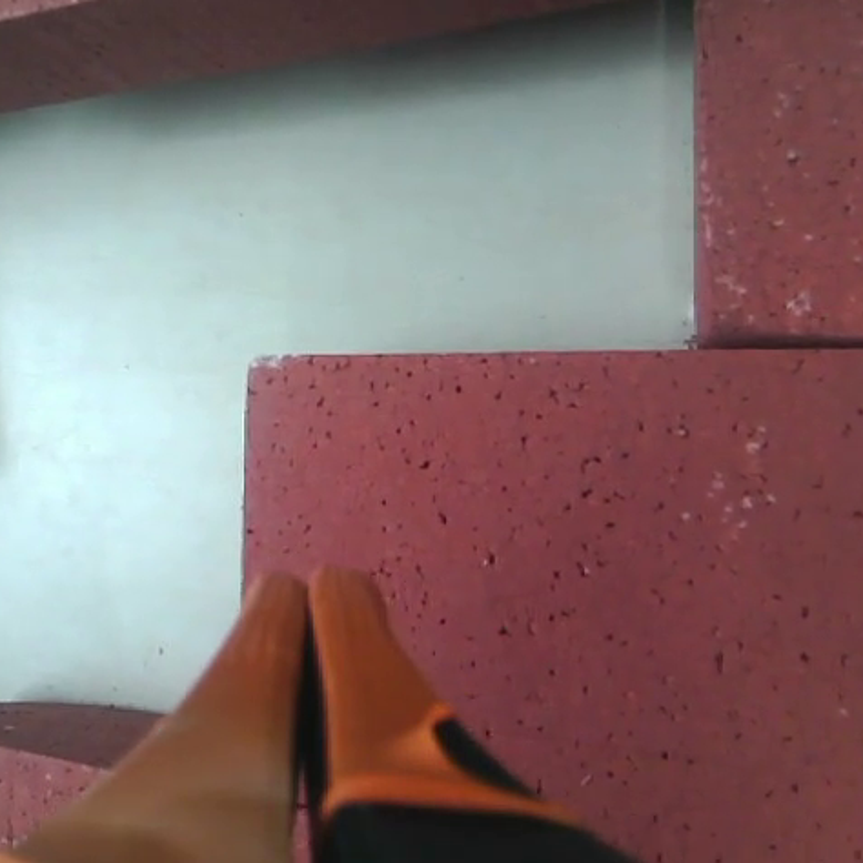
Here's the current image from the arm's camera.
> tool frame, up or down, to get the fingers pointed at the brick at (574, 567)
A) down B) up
A)
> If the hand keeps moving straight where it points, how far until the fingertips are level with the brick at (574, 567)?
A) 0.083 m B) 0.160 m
A)
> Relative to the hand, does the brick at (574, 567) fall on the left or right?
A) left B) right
B)
